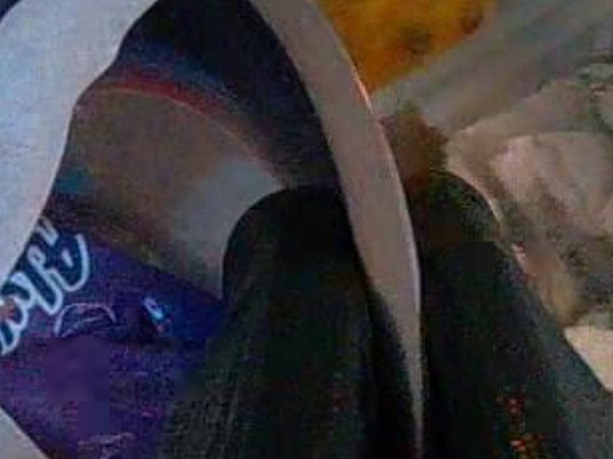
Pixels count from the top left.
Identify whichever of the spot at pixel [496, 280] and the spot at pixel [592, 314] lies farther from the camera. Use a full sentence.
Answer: Of the pair the spot at pixel [496, 280] and the spot at pixel [592, 314], the one farther out is the spot at pixel [592, 314].
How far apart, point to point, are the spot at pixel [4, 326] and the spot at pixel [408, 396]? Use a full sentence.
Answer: The spot at pixel [4, 326] and the spot at pixel [408, 396] sit about 60 millimeters from each other.
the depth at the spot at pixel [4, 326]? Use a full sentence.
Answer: The spot at pixel [4, 326] is at a depth of 106 millimeters.
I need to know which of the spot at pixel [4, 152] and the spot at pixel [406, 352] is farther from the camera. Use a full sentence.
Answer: For the spot at pixel [4, 152] versus the spot at pixel [406, 352], the deeper object is the spot at pixel [4, 152].
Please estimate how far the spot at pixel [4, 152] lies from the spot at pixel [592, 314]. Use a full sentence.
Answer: The spot at pixel [4, 152] and the spot at pixel [592, 314] are 174 millimeters apart.
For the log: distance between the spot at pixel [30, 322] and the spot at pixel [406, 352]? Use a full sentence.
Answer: The direct distance between the spot at pixel [30, 322] and the spot at pixel [406, 352] works out to 57 millimeters.
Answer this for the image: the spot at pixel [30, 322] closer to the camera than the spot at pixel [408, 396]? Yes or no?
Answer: No.
